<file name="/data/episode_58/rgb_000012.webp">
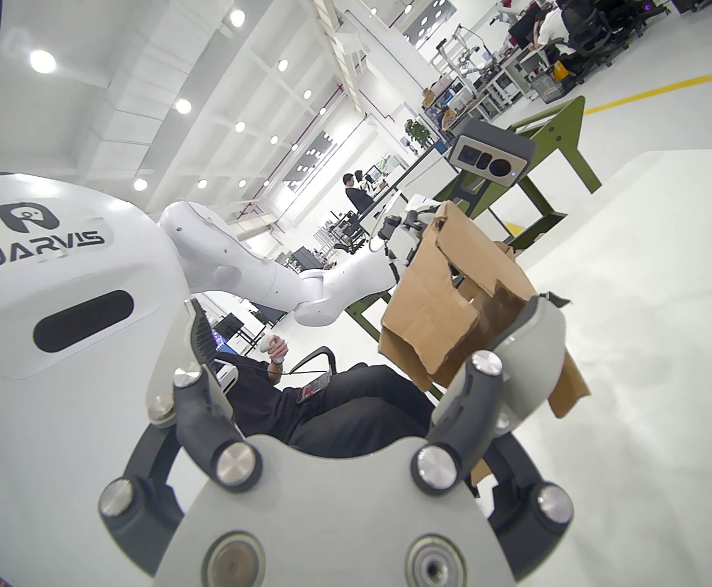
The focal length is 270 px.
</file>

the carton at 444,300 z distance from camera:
13 centimetres.
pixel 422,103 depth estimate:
507 centimetres.
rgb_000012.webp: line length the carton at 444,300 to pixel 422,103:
631 centimetres.
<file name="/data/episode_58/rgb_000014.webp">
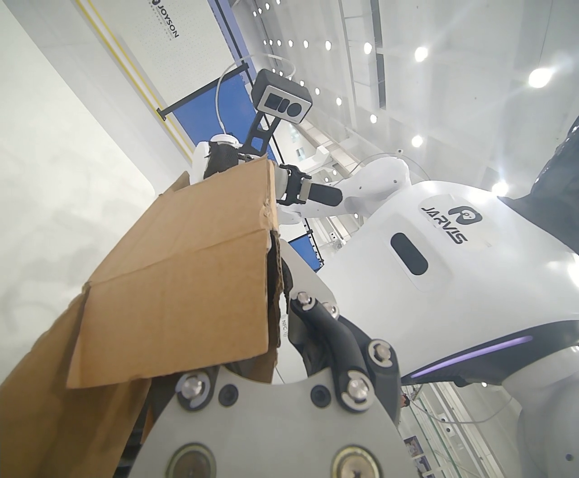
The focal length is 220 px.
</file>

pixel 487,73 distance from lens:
285 centimetres.
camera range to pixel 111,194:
45 centimetres.
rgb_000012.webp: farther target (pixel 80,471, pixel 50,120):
Pixel 50,120.
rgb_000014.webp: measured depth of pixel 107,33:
191 centimetres.
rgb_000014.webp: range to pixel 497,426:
364 centimetres.
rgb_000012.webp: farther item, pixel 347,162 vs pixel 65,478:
Pixel 347,162.
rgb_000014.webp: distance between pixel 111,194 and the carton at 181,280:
50 centimetres.
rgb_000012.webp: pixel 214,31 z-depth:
330 centimetres.
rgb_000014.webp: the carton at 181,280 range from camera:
7 centimetres.
